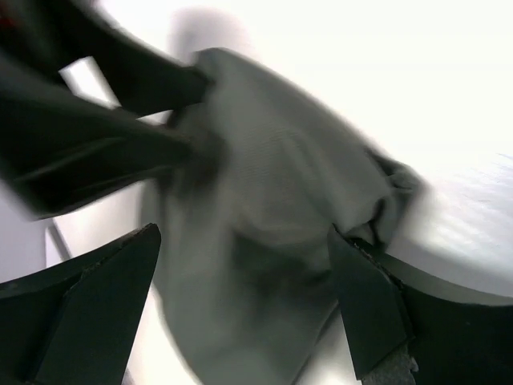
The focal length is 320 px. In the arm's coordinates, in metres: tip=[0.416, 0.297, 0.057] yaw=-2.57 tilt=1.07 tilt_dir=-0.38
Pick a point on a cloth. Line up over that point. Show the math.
Cloth: pixel (241, 280)
Spot straight below the gripper: (284, 225)
Offset right in the picture ≈ -0.033 m
Offset up in the picture ≈ -0.039 m
Picture right, in the arm's axes = (cos(yaw), sin(yaw)) = (cos(-2.57), sin(-2.57)) = (-0.841, -0.541)
Picture up, in the arm's axes = (-sin(yaw), cos(yaw)) = (0.541, -0.841)
Move = offset right * picture right + offset up * picture up = -0.033 * (-0.841, -0.541) + (-0.039) * (0.541, -0.841) = (0.007, 0.051) m
New position = tip + move = (0.416, 0.297) + (0.007, 0.051) = (0.423, 0.348) m
Length of the move = sqrt(0.007^2 + 0.051^2) = 0.051 m
Already lined up (within 0.02 m)? 0.051 >= 0.02, so no
